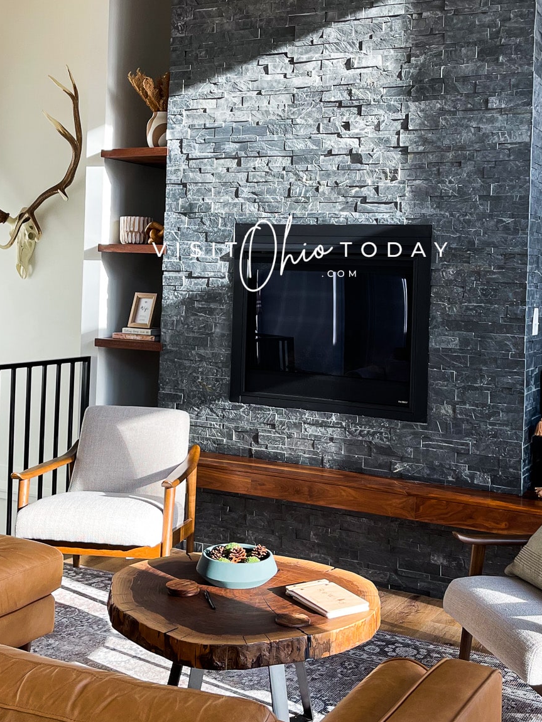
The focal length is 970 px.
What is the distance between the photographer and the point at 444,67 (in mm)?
3934

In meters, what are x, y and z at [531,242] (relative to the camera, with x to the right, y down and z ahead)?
(1.06, -0.48, 3.88)

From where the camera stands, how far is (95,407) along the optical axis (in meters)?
4.41

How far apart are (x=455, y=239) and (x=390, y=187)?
366mm

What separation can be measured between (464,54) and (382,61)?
0.37 m

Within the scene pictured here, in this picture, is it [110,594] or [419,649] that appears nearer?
[110,594]

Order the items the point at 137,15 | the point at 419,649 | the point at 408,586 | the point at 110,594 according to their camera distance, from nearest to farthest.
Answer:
1. the point at 110,594
2. the point at 419,649
3. the point at 408,586
4. the point at 137,15

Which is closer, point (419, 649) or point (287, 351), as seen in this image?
point (419, 649)

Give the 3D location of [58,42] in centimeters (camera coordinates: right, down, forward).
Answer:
(-134, -200, 593)

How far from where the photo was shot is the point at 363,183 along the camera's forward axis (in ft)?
13.7

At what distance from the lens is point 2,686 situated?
1397 millimetres

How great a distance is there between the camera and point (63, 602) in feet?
12.9

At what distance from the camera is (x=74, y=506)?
12.5 ft

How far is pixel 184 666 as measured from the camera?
9.15 feet

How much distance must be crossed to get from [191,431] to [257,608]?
2135 mm

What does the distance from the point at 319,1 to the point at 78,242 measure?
241cm

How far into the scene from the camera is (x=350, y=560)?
14.4 feet

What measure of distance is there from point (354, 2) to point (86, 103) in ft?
5.26

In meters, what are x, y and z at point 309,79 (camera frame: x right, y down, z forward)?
(0.18, -1.27, 4.25)

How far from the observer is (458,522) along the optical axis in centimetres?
393

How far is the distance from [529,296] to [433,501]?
3.00 feet

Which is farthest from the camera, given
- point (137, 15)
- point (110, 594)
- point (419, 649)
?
point (137, 15)

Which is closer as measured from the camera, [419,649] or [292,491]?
[419,649]
